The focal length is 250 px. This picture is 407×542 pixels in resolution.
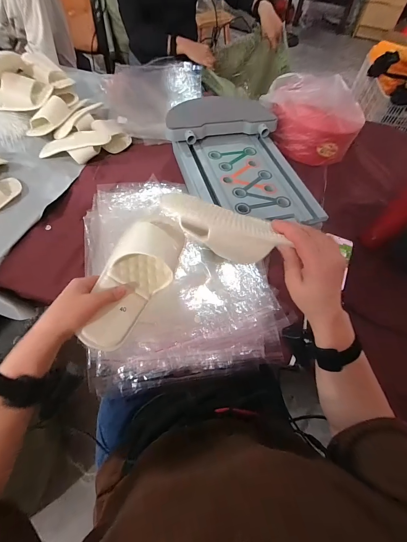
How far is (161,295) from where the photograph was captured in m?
0.522

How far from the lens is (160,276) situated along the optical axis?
459mm

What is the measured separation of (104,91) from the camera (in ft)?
3.282

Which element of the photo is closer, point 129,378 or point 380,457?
point 380,457

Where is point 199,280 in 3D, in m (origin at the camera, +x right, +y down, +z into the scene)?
(-0.009, 0.021, 0.546)

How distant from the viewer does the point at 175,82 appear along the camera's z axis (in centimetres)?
101.0

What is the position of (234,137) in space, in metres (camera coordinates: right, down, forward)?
(0.097, -0.412, 0.777)

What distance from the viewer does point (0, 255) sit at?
600 millimetres

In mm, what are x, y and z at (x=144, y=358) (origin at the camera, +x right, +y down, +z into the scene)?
(-108, 159, 461)

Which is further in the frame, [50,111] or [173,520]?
[50,111]

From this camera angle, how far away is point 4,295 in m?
0.613

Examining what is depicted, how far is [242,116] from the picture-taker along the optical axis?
0.763 meters

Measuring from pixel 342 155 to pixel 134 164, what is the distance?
0.697m

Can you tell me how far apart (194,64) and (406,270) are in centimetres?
112.5

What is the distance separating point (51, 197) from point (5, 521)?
0.672 meters

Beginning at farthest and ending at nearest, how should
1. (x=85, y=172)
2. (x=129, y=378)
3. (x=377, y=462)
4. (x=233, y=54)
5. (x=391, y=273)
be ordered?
(x=233, y=54), (x=85, y=172), (x=391, y=273), (x=129, y=378), (x=377, y=462)

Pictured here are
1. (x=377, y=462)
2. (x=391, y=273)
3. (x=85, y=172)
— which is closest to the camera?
(x=377, y=462)

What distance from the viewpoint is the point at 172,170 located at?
800 mm

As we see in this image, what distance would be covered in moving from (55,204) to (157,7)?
1.041 meters

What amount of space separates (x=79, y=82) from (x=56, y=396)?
1354 mm

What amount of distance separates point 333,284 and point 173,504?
289 mm

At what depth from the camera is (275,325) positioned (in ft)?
1.662

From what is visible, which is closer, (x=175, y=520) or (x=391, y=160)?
(x=175, y=520)
